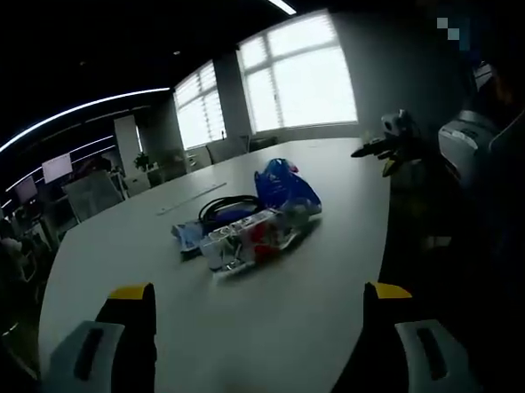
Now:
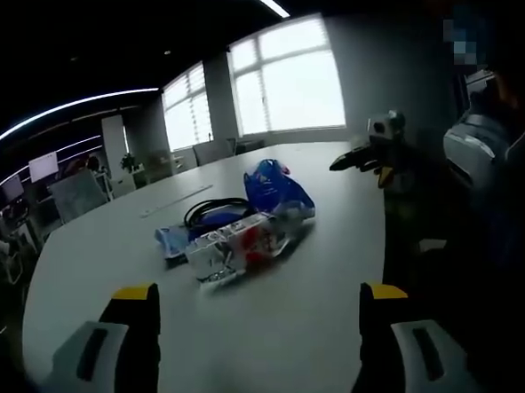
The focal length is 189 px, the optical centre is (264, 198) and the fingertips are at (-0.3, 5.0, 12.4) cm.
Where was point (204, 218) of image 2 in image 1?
[218, 215]
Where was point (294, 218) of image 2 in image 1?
[301, 214]
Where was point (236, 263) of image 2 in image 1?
[245, 255]
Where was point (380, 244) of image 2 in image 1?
[382, 238]
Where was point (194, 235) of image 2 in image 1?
[208, 230]
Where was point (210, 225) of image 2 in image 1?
[223, 221]
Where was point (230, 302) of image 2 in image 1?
[239, 290]
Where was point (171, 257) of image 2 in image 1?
[186, 251]
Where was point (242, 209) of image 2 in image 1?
[252, 206]
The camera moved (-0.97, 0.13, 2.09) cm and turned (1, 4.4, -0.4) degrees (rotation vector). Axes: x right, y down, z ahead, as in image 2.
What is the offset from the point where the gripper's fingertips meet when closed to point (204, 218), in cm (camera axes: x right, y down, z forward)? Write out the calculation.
Same point in image 1: (218, 215)
Lens distortion: small
Corrected for the turn = (218, 215) rotated by (-1, -4.4, 0.4) degrees = (202, 218)
Shift in x = 202 - 204 = -2 px, too small to triangulate
Estimated depth ≈ 35.5 cm
Right of the camera ≈ -11.7 cm
Down from the camera ≈ 4.0 cm
From the fingertips = (right, down, depth) - fingertips = (-11.7, 4.0, 35.5) - (-0.3, 5.0, 12.4) = (-11.4, -1.0, 23.1) cm
Between the fingers? no
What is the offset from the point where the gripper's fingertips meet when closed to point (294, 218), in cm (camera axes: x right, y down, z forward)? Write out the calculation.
Same point in image 1: (301, 214)
Lens distortion: small
Corrected for the turn = (301, 214) rotated by (-1, -4.4, 0.4) degrees = (286, 217)
Shift in x = 286 - 294 = -8 px, too small to triangulate
Estimated depth ≈ 28.0 cm
Right of the camera = (x - centre x) * depth / focal length = (294 - 264) * 28.0 / 189 = 4.4 cm
Down from the camera = (y - centre y) * depth / focal length = (218 - 198) * 28.0 / 189 = 3.0 cm
From the fingertips = (right, down, depth) - fingertips = (4.4, 3.0, 28.0) - (-0.3, 5.0, 12.4) = (4.7, -2.0, 15.6) cm
Between the fingers? no
